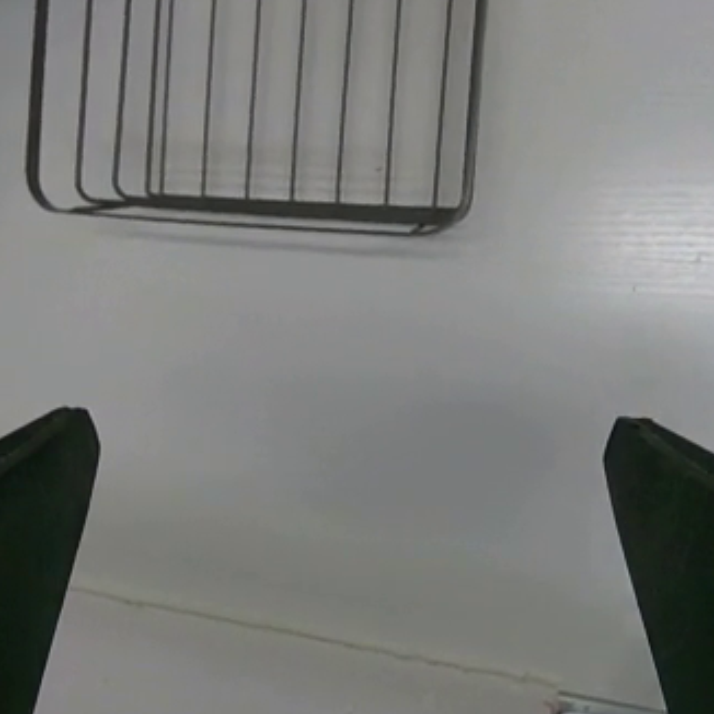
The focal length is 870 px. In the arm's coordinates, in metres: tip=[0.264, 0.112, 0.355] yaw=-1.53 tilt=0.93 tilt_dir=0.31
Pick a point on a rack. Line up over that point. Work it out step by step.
Rack: pixel (259, 58)
Spot straight below the gripper: (567, 361)
Gap right in the picture ≈ -0.186 m
Gap up in the picture ≈ 0.193 m
Picture right, in the arm's axes = (cos(yaw), sin(yaw)) = (cos(-1.53), sin(-1.53)) = (0.041, -0.999)
Picture up, in the arm's axes = (-sin(yaw), cos(yaw)) = (0.999, 0.041)
Move = gap right × picture right + gap up × picture up = -0.186 × (0.041, -0.999) + 0.193 × (0.999, 0.041) = (0.185, 0.194) m
Goal = tip + move = (0.264, 0.112) + (0.185, 0.194) = (0.449, 0.306) m
Distance to move = √(0.185² + 0.194²) = 0.268 m
Already lined up (within 0.02 m)? 0.268 ≥ 0.02, so no
